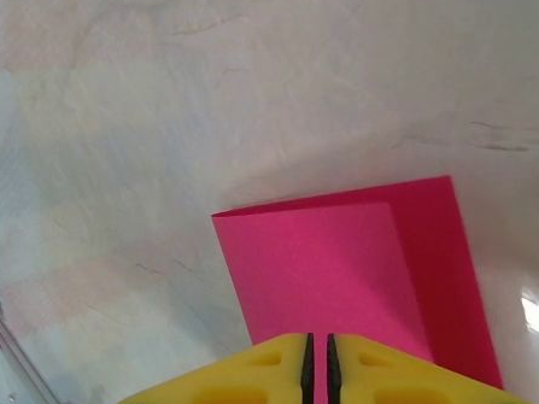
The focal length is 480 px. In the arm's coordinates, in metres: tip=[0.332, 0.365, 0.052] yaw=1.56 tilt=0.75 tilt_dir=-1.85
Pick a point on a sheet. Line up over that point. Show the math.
Sheet: at (332, 263)
Where the gripper would land: (397, 303)
Error right in the picture ≈ -0.022 m
Error up in the picture ≈ 0.003 m
Picture right, in the arm's axes = (cos(yaw), sin(yaw)) = (cos(1.56), sin(1.56)) = (0.011, 1.000)
Picture up, in the arm's axes = (-sin(yaw), cos(yaw)) = (-1.000, 0.011)
Move = error right × picture right + error up × picture up = -0.022 × (0.011, 1.000) + 0.003 × (-1.000, 0.011) = (-0.003, -0.022) m
Goal = tip + move = (0.332, 0.365) + (-0.003, -0.022) = (0.329, 0.343) m
Length of the move = √((-0.003)² + (-0.022)²) = 0.022 m
Lined up already (within 0.02 m)? 0.022 ≥ 0.02, so no
